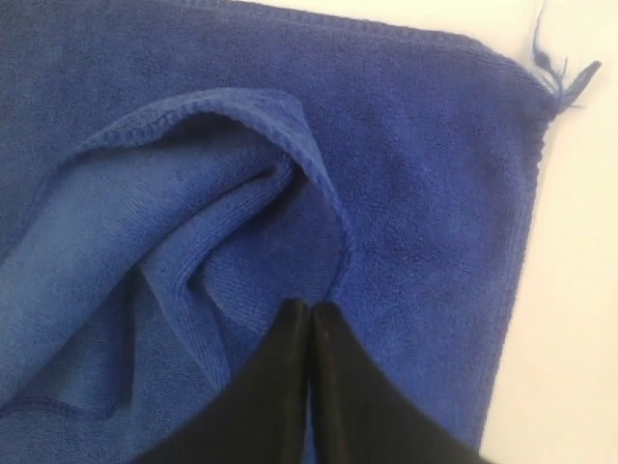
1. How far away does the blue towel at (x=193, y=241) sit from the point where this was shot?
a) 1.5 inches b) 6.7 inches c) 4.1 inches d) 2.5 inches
b
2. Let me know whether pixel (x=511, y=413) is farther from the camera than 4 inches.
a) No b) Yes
b
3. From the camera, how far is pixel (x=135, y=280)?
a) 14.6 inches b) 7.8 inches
b
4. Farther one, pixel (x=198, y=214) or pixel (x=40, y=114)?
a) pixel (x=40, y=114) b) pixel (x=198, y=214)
a
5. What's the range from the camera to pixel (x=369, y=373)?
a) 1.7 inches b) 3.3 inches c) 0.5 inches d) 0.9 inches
b
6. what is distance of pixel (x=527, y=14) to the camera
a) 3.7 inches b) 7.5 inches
b
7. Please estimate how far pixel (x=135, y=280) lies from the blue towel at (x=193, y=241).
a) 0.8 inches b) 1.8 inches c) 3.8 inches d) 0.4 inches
b
